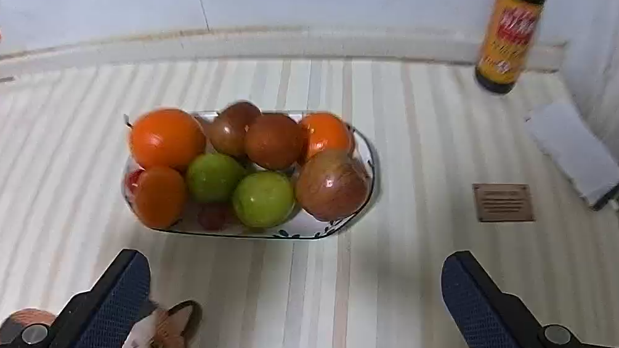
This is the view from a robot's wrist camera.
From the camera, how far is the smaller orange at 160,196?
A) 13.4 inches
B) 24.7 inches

A)

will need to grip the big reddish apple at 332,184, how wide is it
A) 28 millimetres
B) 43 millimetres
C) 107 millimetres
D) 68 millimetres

D)

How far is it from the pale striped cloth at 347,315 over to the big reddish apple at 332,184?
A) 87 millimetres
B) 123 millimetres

B)

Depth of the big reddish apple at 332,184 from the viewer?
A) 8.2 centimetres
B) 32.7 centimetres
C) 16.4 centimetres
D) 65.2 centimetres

B)

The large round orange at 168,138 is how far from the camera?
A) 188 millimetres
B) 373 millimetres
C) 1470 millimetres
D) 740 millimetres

B)

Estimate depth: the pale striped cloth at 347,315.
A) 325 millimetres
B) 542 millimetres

A)

